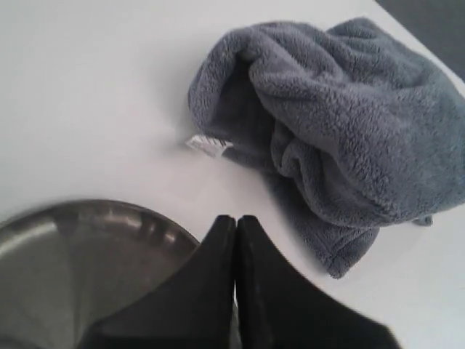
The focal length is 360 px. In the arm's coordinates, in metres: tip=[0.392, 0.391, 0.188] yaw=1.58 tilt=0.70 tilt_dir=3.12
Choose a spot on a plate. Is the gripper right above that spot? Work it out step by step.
Plate: pixel (65, 255)
Where the gripper would land: (221, 277)
Offset right in the image ~ -0.133 m
Offset up in the image ~ 0.016 m
Image right, in the arm's axes = (cos(yaw), sin(yaw)) = (cos(1.58), sin(1.58)) = (-0.009, 1.000)
Image up, in the arm's axes = (-sin(yaw), cos(yaw)) = (-1.000, -0.009)
Move = offset right * image right + offset up * image up = -0.133 * (-0.009, 1.000) + 0.016 * (-1.000, -0.009) = (-0.015, -0.133) m
Target = tip + move = (0.392, 0.391) + (-0.015, -0.133) = (0.377, 0.258) m
Length of the move = sqrt((-0.015)**2 + (-0.133)**2) = 0.134 m
Lined up (within 0.02 m)? 0.134 >= 0.02, so no
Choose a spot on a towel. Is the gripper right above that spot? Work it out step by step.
Towel: pixel (349, 124)
Where the gripper would land: (221, 277)
Offset right in the image ~ 0.081 m
Offset up in the image ~ 0.096 m
Image right, in the arm's axes = (cos(yaw), sin(yaw)) = (cos(1.58), sin(1.58)) = (-0.009, 1.000)
Image up, in the arm's axes = (-sin(yaw), cos(yaw)) = (-1.000, -0.009)
Move = offset right * image right + offset up * image up = 0.081 * (-0.009, 1.000) + 0.096 * (-1.000, -0.009) = (-0.097, 0.080) m
Target = tip + move = (0.392, 0.391) + (-0.097, 0.080) = (0.295, 0.471) m
Length of the move = sqrt((-0.097)**2 + 0.080**2) = 0.126 m
Lined up (within 0.02 m)? 0.126 >= 0.02, so no
